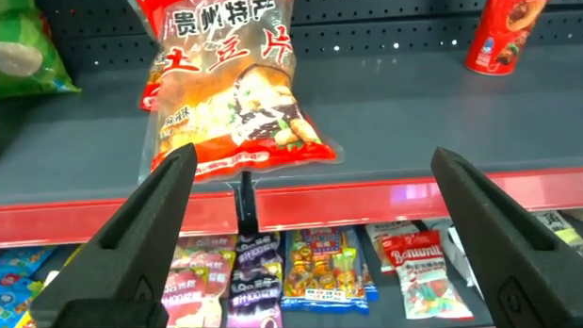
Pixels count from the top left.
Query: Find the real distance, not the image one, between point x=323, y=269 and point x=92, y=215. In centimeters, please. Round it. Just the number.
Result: 46
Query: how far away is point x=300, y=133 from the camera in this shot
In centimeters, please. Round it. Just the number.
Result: 30
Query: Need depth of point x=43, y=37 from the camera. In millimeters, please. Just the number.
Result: 459
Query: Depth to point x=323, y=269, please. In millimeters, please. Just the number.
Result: 640
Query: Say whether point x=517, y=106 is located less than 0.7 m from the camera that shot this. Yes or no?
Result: yes
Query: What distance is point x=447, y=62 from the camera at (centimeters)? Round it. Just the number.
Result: 50
